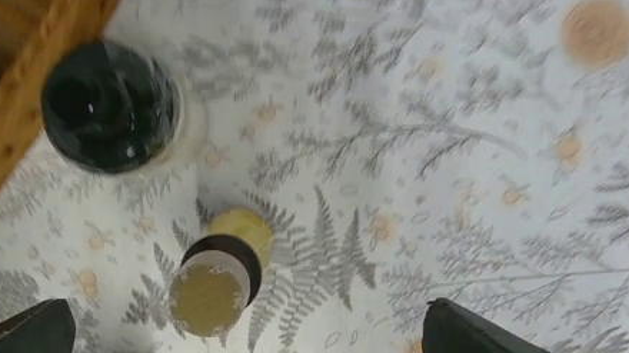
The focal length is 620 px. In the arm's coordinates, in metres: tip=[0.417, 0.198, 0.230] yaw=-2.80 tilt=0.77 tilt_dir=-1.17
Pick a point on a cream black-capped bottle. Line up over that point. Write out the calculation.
Cream black-capped bottle: at (226, 259)
Where the gripper would land: (271, 225)
Error right in the picture ≈ -0.013 m
Error up in the picture ≈ 0.000 m
Picture right, in the arm's axes = (cos(yaw), sin(yaw)) = (cos(-2.80), sin(-2.80)) = (-0.942, -0.335)
Picture up, in the arm's axes = (-sin(yaw), cos(yaw)) = (0.335, -0.942)
Move = error right × picture right + error up × picture up = -0.013 × (-0.942, -0.335) + 0.000 × (0.335, -0.942) = (0.012, 0.004) m
New position = tip + move = (0.417, 0.198) + (0.012, 0.004) = (0.429, 0.202) m
Length of the move = √(0.012² + 0.004²) = 0.013 m
Lined up already (within 0.02 m)? 0.013 < 0.02, so yes
